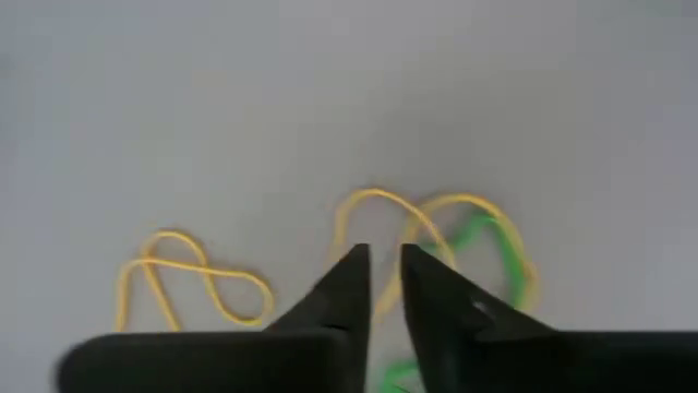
sensor-to-pixel (x=384, y=129) distance (centimetres): 15.3
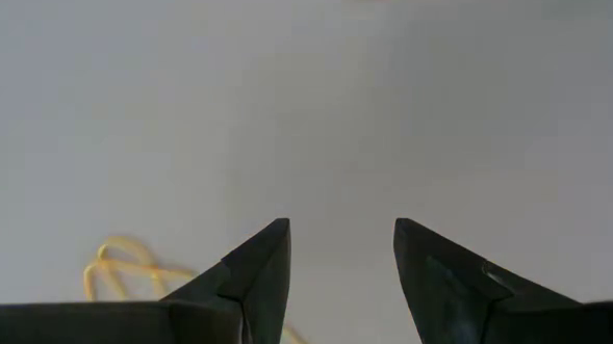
sensor-to-pixel (x=316, y=23) distance (centimetres): 13.2
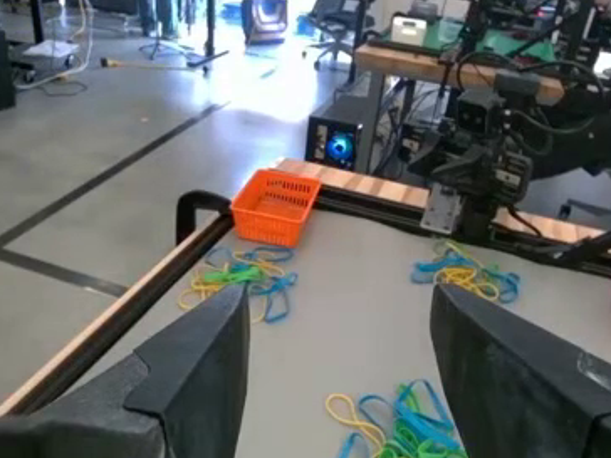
sensor-to-pixel (x=475, y=445) distance (centimetres): 8.8
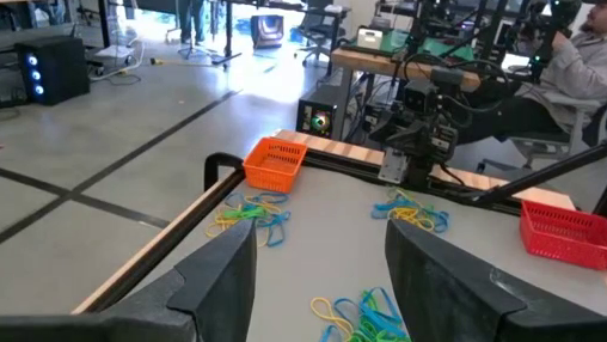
sensor-to-pixel (x=491, y=89) distance (centimetres): 203.0
